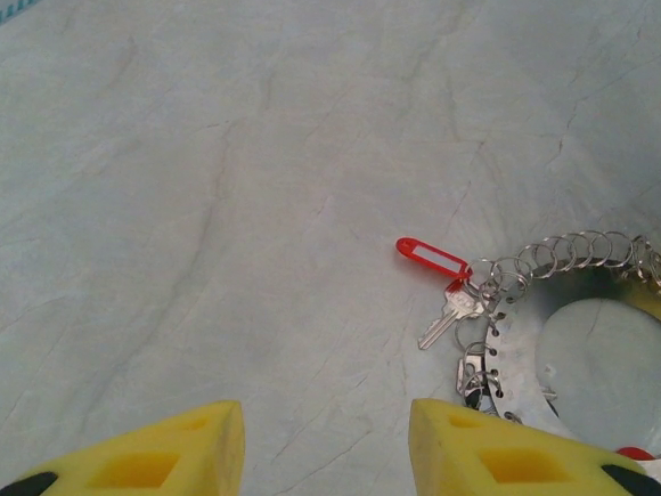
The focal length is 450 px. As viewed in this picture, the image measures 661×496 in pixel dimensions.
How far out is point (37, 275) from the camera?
0.29 metres

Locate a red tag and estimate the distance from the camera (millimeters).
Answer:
[431, 255], 278 millimeters

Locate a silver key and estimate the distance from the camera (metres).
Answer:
(448,315), 0.266 metres

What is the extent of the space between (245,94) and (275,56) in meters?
0.05

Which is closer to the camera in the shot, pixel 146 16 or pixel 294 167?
pixel 294 167

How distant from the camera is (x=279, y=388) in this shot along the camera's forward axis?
0.25 meters

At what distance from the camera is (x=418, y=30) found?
1.242ft

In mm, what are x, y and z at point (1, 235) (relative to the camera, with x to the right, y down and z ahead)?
(-233, -9, 309)

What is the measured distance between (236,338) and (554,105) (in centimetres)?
28.2

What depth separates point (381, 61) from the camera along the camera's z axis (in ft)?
1.20

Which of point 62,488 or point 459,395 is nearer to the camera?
point 62,488

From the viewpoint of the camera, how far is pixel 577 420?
0.24m

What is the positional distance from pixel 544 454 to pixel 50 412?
0.905ft

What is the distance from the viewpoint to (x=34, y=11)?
421mm

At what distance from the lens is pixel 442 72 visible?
1.165 ft

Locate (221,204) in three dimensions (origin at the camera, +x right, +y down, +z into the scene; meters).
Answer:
(-0.076, -0.030, 0.310)

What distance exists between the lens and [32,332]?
0.28 metres

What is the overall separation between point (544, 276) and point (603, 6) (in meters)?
0.26

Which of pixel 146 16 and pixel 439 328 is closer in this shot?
pixel 439 328
